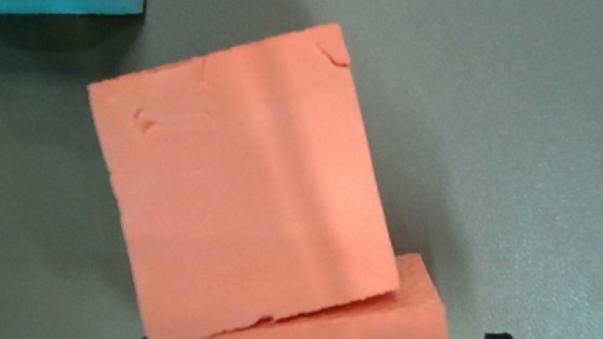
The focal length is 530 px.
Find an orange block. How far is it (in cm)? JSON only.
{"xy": [237, 153], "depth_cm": 11.8}
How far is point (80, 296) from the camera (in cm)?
17.7
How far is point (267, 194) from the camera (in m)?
0.12
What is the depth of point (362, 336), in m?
0.12
